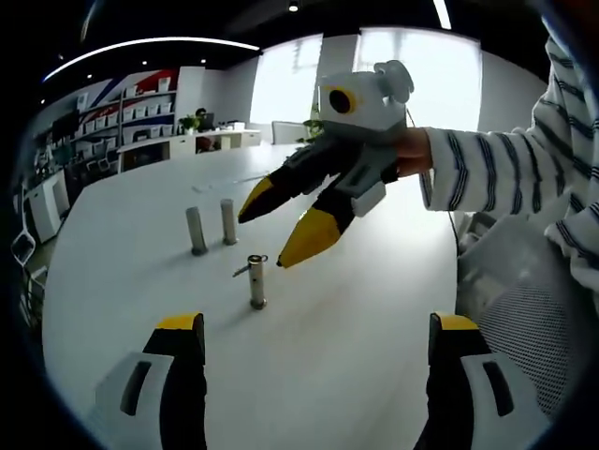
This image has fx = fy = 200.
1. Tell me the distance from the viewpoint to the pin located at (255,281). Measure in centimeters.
17.5 centimeters
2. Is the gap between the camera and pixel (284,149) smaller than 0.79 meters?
no
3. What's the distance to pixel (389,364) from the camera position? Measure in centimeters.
15.1 centimeters
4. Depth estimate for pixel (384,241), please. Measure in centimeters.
35.1 centimeters
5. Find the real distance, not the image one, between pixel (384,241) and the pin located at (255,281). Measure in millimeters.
256 millimeters
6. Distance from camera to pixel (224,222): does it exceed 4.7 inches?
yes
